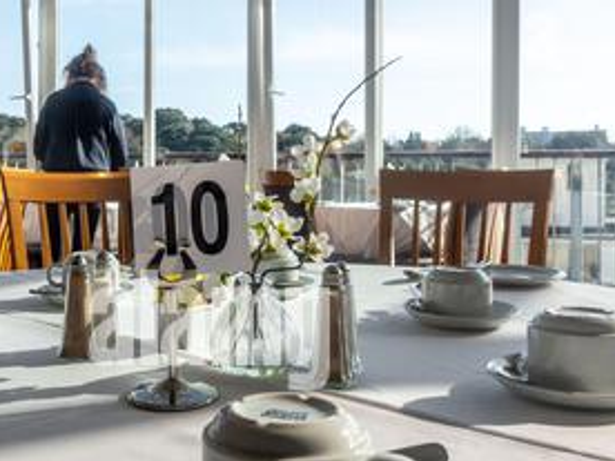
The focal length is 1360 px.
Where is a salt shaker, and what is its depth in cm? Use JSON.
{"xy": [339, 328], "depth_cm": 109.5}
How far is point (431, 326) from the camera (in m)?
1.343
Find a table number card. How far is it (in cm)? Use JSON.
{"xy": [190, 219], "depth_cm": 113.6}
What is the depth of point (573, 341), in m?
1.027
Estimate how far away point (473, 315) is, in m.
1.325
